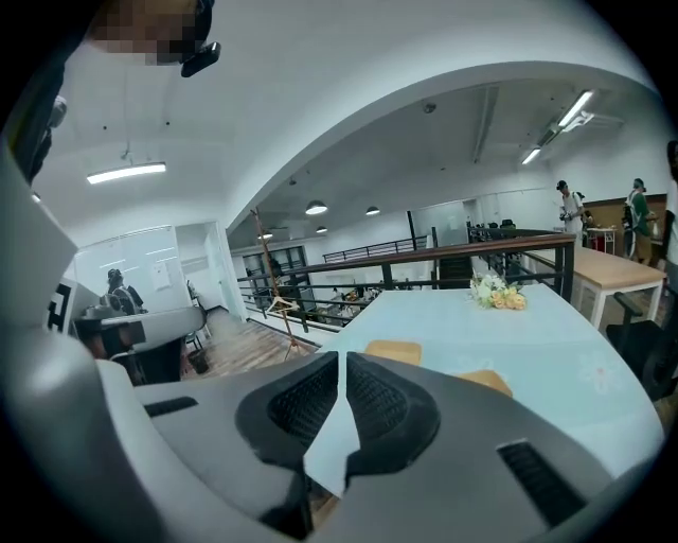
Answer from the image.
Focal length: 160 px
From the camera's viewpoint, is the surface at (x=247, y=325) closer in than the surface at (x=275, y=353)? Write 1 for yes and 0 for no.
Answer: 0
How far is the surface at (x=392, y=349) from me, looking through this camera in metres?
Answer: 0.48 meters
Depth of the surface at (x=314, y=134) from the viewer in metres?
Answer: 1.20 meters
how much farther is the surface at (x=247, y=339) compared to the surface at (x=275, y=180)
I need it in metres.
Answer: 0.55 meters
